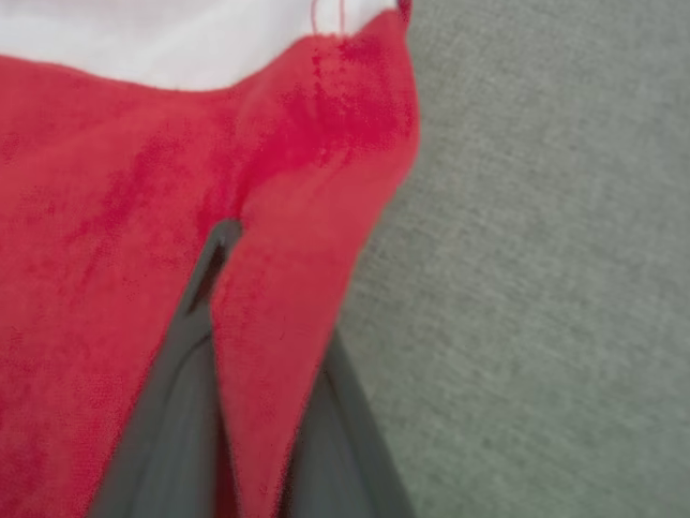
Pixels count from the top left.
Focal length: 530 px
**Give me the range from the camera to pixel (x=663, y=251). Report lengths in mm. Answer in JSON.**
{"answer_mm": 147}

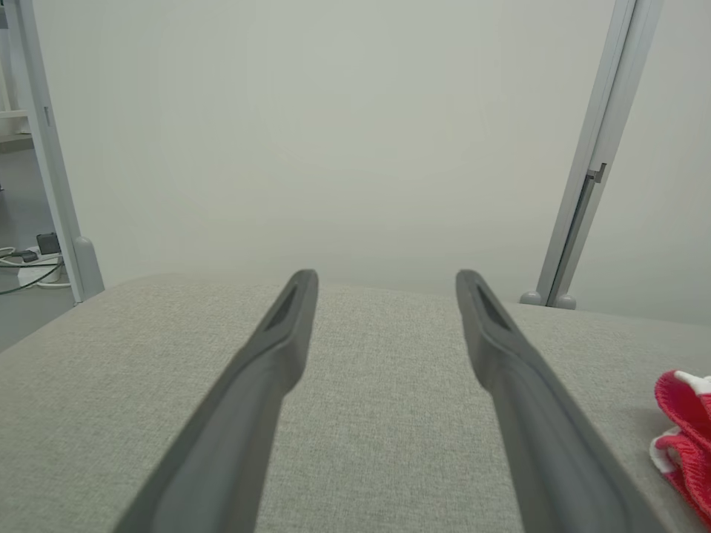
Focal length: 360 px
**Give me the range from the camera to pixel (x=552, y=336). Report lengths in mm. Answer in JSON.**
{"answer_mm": 359}

